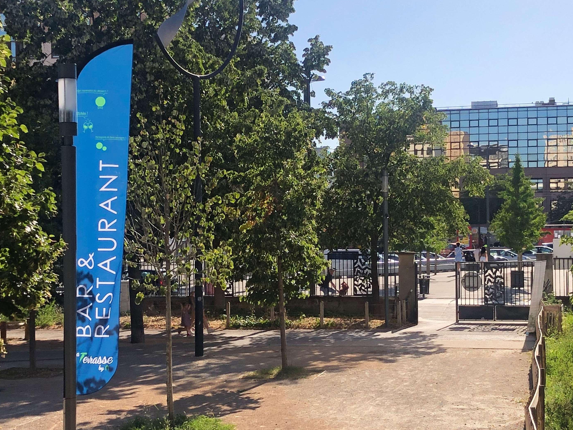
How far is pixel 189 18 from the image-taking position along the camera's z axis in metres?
19.2

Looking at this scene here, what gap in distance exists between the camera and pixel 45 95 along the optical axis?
757 inches

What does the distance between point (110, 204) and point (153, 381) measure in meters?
5.90

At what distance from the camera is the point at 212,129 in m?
18.8

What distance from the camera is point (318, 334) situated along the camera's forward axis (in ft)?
69.6

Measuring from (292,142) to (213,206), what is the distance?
2764 mm

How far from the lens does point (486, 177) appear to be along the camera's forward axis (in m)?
23.4

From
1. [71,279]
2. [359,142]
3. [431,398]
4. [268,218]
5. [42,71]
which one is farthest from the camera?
[359,142]

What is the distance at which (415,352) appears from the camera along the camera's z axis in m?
17.3

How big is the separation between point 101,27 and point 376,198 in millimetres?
9385

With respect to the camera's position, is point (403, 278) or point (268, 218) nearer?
point (268, 218)

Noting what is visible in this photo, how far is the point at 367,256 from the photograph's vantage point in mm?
25628

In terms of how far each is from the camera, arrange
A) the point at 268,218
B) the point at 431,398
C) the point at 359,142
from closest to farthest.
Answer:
the point at 431,398
the point at 268,218
the point at 359,142

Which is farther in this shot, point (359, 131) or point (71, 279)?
point (359, 131)

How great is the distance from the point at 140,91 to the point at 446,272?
33.1 metres

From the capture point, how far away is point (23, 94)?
18.8 metres

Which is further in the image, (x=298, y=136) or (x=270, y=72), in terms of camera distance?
(x=270, y=72)

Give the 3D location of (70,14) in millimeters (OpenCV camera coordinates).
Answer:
(-5696, -5263, 19788)

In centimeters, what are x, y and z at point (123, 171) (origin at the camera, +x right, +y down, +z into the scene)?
(-227, -60, 1034)

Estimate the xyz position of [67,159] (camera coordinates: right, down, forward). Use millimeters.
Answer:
(-2550, -639, 8701)

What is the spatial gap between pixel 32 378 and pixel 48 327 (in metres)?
9.29

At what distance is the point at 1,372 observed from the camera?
16.4 m

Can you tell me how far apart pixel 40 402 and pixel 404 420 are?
647 cm
